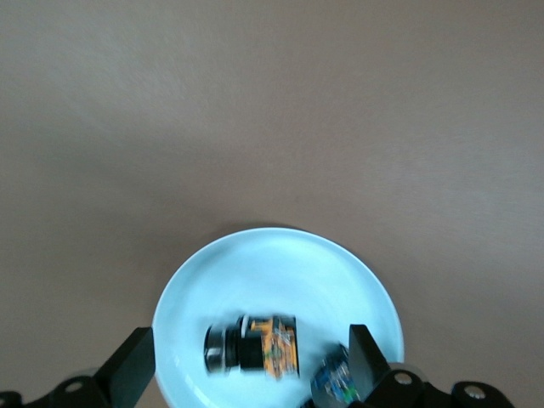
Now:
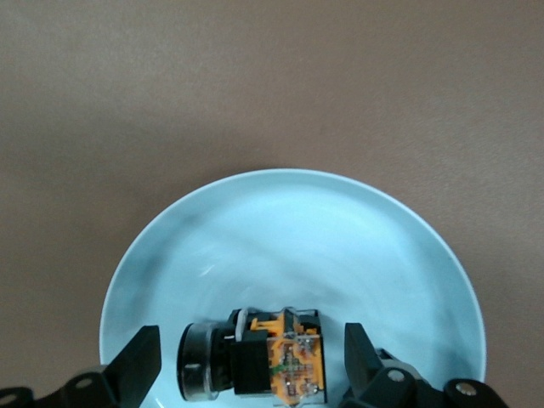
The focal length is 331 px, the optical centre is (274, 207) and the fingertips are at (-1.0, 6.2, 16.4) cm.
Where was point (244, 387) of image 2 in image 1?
[246, 364]
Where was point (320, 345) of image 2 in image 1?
[295, 339]
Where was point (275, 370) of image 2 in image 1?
[266, 355]
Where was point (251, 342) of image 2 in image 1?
[251, 337]
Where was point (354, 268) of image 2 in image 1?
[318, 288]
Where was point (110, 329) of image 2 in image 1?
[159, 323]
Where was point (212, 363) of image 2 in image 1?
[226, 351]
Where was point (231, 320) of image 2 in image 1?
[238, 323]
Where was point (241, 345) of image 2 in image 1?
[244, 340]
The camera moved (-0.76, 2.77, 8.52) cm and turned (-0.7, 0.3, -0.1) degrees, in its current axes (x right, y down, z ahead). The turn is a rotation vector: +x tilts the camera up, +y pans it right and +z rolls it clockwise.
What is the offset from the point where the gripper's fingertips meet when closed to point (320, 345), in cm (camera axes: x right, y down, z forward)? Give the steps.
In image 1: (295, 339)
Lens distortion: small
With the camera's turn undone = (295, 339) rotated by (0.7, -0.3, 0.1) degrees = (293, 334)
Shift in x = 293 − 320 = -27 px
Pixels from centre = 293 − 274 = 19 px
Depth = (focal length × move right − pixels from centre × move ahead) ÷ shift = (331 × (-0.76) − 19 × 8.52) ÷ (-27) = (-251.56 − 161.88) ÷ (-27) = -413.44 ÷ (-27) = 15.3 cm
Right of the camera = (x − centre x) × depth ÷ focal length = (320 − 274) × 15.3 ÷ 331 = 2.1 cm
Down from the camera = (y − centre y) × depth ÷ focal length = (345 − 207) × 15.3 ÷ 331 = 6.4 cm
From the fingertips = (right, down, depth) − fingertips = (2.1, 6.4, 15.3) − (-1.0, 6.2, 16.4) = (3.1, 0.2, -1.1) cm
Between the fingers? maybe
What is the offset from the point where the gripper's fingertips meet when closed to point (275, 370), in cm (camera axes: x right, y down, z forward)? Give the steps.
In image 1: (266, 355)
Lens distortion: small
With the camera's turn undone = (266, 355) rotated by (0.7, -0.3, 0.1) degrees = (264, 350)
Shift in y = 350 − 370 = -20 px
Pixels from centre = 350 − 207 = 143 px
Depth = (focal length × move down − pixels from centre × move ahead) ÷ shift = (331 × 2.77 − 143 × 8.52) ÷ (-20) = (916.87 − 1218.36) ÷ (-20) = -301.49 ÷ (-20) = 15.1 cm
Right of the camera = (x − centre x) × depth ÷ focal length = (275 − 274) × 15.1 ÷ 331 = 0.0 cm
Down from the camera = (y − centre y) × depth ÷ focal length = (370 − 207) × 15.1 ÷ 331 = 7.4 cm
From the fingertips = (right, down, depth) − fingertips = (0.0, 7.4, 15.1) − (-1.0, 6.2, 16.4) = (1.0, 1.2, -1.3) cm
Between the fingers? maybe
